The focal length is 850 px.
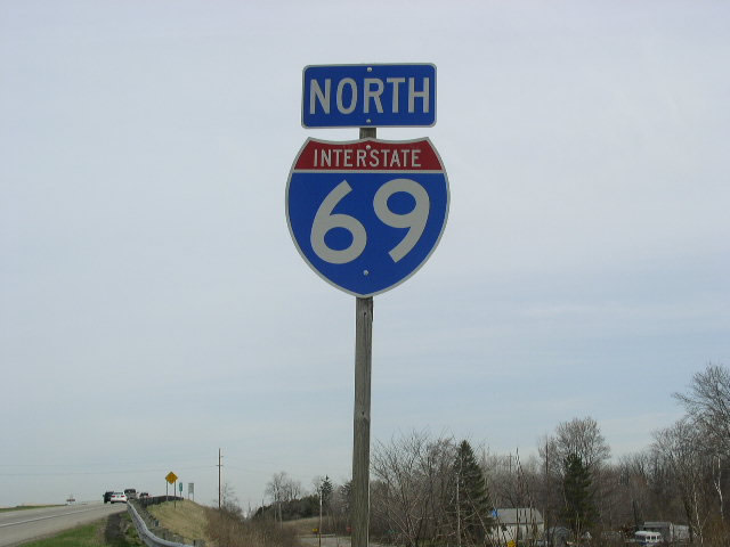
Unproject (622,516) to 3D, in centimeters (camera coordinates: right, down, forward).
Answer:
(305, 289, 1010)

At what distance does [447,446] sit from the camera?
35.1 feet

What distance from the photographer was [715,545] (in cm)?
906

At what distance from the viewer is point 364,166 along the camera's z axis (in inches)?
181

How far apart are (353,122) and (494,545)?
3.95m

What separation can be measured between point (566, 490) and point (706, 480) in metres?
3.75

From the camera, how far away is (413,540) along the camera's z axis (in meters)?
7.32

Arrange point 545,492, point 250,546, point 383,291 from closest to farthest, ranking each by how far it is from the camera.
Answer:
point 383,291 < point 545,492 < point 250,546

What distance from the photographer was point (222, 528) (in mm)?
37031

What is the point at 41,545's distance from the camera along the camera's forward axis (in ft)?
64.1

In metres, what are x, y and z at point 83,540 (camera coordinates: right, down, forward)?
(-6.99, 6.65, 21.16)

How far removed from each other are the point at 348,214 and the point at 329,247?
21 cm

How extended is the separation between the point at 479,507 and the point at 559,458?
554cm

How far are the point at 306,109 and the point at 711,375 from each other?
61924mm

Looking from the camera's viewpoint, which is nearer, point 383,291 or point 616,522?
point 383,291

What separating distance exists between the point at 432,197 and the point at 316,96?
920 mm

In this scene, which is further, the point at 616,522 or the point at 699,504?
the point at 699,504

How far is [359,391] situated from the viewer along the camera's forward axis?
4375 millimetres

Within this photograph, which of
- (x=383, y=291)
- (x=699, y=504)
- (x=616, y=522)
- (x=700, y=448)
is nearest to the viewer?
(x=383, y=291)

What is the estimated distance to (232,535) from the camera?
33.7m

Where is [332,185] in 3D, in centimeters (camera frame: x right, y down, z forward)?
(-18, -48, 459)

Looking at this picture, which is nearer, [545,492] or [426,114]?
[426,114]

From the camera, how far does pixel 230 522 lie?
44.3 metres
